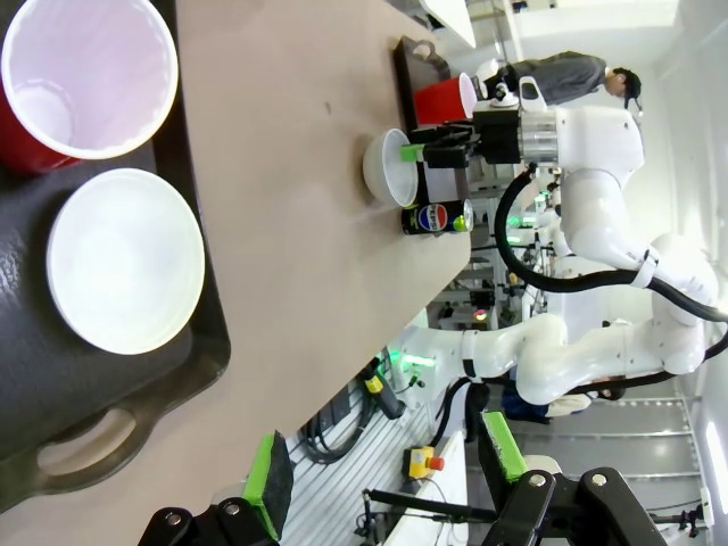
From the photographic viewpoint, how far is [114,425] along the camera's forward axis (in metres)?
0.249

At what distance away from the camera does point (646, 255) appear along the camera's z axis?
467 millimetres

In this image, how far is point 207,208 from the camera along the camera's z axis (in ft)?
1.121

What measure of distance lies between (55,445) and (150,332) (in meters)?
0.112

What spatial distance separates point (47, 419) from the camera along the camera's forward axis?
207 millimetres

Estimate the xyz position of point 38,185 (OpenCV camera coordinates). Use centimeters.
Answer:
(-21.4, -6.1, 20.6)

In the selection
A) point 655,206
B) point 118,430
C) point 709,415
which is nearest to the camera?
point 118,430

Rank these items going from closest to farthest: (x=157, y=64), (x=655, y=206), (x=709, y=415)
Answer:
(x=157, y=64) → (x=709, y=415) → (x=655, y=206)

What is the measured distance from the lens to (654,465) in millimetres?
2909

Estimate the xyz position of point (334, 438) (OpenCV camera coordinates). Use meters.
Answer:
(-0.056, 0.307, 0.756)

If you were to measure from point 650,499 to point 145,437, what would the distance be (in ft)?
13.392

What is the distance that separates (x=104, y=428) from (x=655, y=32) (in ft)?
15.288

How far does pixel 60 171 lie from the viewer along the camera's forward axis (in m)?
0.220

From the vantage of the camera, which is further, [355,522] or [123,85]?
[355,522]

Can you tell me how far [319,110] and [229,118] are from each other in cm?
15.4

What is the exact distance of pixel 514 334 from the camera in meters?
0.918

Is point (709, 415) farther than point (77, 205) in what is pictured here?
Yes

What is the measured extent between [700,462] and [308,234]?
14.286 feet

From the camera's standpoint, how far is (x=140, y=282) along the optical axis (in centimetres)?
26.9

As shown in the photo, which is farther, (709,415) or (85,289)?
(709,415)

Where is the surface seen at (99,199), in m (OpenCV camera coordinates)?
(-0.161, -0.049, 0.213)

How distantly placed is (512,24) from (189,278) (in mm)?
3865

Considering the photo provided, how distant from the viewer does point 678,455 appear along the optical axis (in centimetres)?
287.1
